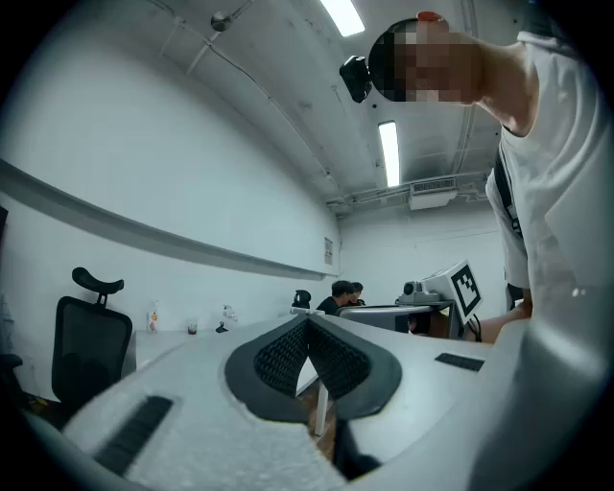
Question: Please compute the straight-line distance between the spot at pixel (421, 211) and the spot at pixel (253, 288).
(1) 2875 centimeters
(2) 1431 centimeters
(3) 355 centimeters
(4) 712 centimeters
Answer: (3)

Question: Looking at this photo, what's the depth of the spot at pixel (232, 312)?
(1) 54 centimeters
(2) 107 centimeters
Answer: (2)

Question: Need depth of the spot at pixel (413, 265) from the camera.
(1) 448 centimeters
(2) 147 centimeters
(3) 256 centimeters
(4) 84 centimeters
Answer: (3)

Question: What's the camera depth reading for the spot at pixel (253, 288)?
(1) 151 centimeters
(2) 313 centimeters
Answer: (1)

